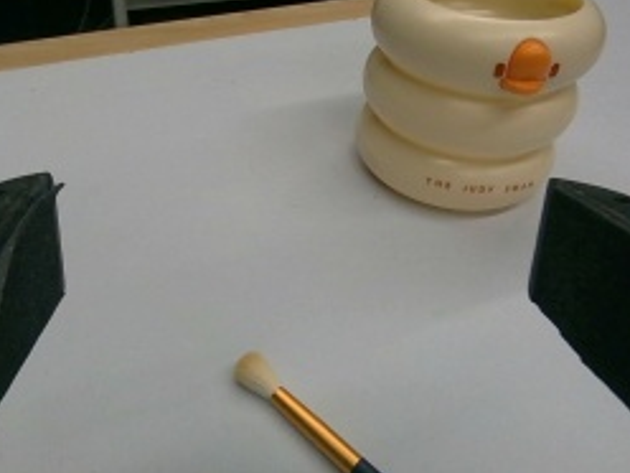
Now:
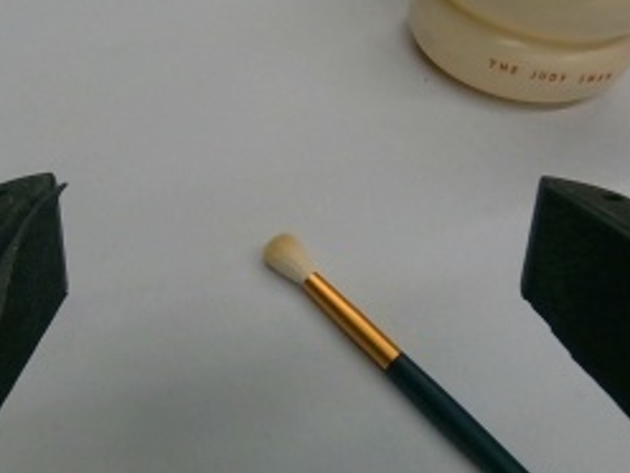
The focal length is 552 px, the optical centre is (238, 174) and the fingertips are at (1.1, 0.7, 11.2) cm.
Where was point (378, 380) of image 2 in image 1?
out of view
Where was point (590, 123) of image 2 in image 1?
[520, 226]
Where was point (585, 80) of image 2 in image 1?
[510, 189]
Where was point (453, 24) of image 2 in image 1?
[393, 148]
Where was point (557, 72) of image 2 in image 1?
[485, 184]
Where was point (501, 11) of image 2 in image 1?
[431, 137]
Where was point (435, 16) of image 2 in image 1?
[377, 142]
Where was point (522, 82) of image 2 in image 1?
[456, 195]
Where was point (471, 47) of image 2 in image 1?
[410, 167]
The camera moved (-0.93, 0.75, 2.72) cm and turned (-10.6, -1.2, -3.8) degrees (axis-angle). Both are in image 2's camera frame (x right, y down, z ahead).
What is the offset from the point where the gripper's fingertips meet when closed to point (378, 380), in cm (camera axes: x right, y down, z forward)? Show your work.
Same point in image 1: out of view, so can't triangulate
Estimated depth ~ 16.0 cm
Right of the camera = (x - centre x) * depth / focal length = (378 - 238) * 16.0 / 552 = 4.1 cm
Down from the camera = (y - centre y) * depth / focal length = (380 - 174) * 16.0 / 552 = 6.0 cm
From the fingertips = (right, down, depth) - fingertips = (4.1, 6.0, 16.0) - (1.1, 0.7, 11.2) = (3.0, 5.3, 4.8) cm
Between the fingers? no
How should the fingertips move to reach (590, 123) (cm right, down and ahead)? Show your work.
Same point in image 1: (520, 226)
Lens distortion: small
With the camera's turn undone = (520, 226) rotated by (10.6, 1.2, 3.8) degrees = (533, 143)
Disparity in x = 533 - 590 = -57 px
Pixels from centre = 533 - 238 = 295 px
Depth = (focal length * move right - pixels from centre * move ahead) / disparity = (552 * (-0.93) - 295 * 2.72) / (-57) = (-513.36 - 802.4) / (-57) = -1315.76 / (-57) = 23.1 cm
Right of the camera = (x - centre x) * depth / focal length = (590 - 238) * 23.1 / 552 = 14.7 cm
Down from the camera = (y - centre y) * depth / focal length = (123 - 174) * 23.1 / 552 = -2.1 cm
From the fingertips = (right, down, depth) - fingertips = (14.7, -2.1, 23.1) - (1.1, 0.7, 11.2) = (13.6, -2.8, 11.9) cm
Between the fingers? no
